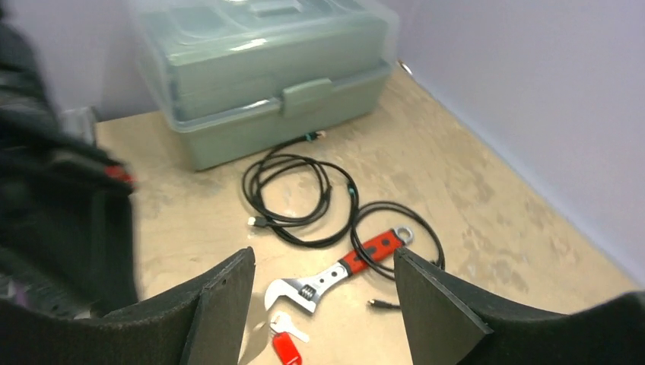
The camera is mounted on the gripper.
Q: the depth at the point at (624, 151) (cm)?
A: 52.5cm
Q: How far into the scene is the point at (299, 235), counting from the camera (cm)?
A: 50.9cm
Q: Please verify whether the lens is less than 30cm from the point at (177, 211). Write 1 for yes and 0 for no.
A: 0
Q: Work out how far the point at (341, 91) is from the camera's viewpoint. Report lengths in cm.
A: 59.1cm
